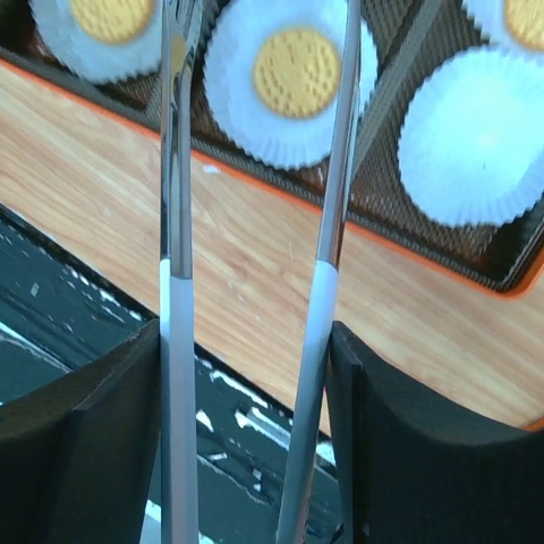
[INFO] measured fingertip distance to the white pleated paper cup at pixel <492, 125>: 20.5 centimeters.
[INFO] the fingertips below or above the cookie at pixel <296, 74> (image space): Below.
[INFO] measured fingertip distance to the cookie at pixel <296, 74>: 17.5 centimeters.
